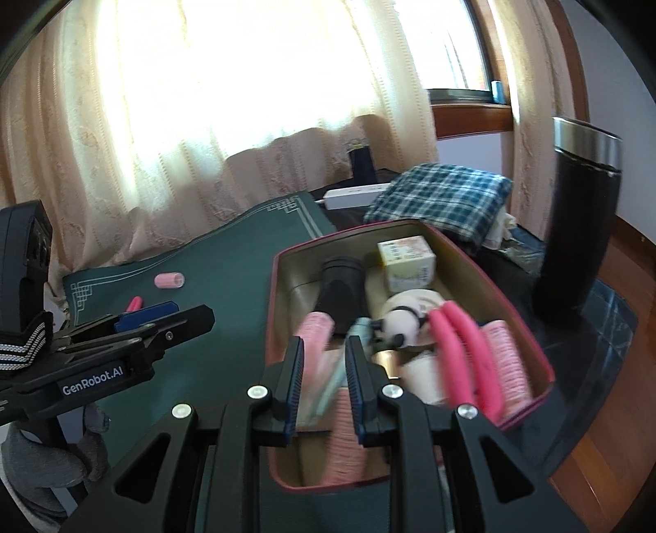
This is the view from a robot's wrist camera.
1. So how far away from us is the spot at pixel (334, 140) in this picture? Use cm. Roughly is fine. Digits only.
55
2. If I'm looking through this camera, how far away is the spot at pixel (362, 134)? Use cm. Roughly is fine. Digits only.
57
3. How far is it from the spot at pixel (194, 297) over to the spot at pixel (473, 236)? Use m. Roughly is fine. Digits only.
0.41
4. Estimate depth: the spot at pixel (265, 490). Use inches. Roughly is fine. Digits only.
5
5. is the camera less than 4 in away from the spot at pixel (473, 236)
No
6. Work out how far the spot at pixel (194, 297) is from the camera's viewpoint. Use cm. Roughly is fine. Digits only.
38
